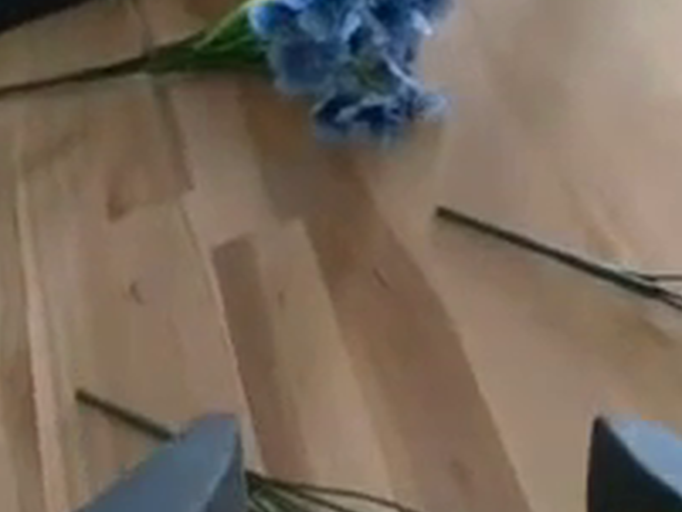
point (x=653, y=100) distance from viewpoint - 494 mm.
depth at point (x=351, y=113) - 508 mm.
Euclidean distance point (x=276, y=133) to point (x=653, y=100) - 177 mm.
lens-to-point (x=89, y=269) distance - 508 mm.
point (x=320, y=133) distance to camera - 526 mm.
